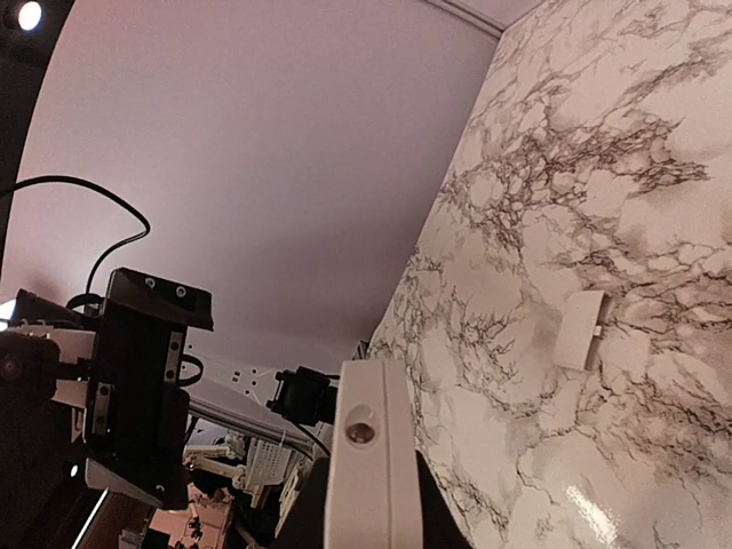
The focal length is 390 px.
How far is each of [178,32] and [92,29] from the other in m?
0.23

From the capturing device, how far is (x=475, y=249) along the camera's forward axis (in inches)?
18.28

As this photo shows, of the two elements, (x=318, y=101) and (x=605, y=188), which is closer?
(x=605, y=188)

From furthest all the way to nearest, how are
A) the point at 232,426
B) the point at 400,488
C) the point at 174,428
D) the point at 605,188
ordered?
the point at 232,426
the point at 605,188
the point at 174,428
the point at 400,488

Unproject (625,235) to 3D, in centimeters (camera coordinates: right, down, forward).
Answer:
(18.4, -2.5, 22.8)

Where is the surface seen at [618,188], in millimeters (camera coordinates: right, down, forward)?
(196, -63, 247)

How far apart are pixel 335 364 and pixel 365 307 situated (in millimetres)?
142

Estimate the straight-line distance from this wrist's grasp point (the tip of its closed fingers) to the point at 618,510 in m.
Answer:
0.17

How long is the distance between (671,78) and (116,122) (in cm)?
89.0

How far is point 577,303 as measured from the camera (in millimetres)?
244

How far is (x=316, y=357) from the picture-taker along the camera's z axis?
815mm

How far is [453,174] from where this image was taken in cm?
65.4

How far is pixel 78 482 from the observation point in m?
3.56

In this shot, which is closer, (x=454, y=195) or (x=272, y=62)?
(x=454, y=195)

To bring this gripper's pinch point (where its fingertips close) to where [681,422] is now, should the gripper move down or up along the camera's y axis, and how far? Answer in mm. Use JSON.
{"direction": "down", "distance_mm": 24}

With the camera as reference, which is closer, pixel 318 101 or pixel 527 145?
pixel 527 145

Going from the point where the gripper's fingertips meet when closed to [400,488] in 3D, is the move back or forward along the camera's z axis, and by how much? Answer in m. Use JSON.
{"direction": "back", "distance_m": 0.032}

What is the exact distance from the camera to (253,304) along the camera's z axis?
0.78 metres

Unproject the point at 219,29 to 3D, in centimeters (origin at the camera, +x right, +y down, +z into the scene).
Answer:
(-27.8, -48.8, 65.8)

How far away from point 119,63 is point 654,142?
0.90m

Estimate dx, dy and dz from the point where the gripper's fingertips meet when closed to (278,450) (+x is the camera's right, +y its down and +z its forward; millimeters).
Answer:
(-230, 466, 956)

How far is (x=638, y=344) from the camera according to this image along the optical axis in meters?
0.19

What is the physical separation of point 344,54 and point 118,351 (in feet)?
2.26

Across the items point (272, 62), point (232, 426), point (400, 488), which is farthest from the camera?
point (232, 426)

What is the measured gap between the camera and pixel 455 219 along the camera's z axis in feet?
1.86

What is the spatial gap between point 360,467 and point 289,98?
0.75 m

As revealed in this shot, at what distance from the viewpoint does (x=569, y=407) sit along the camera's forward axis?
0.736 feet
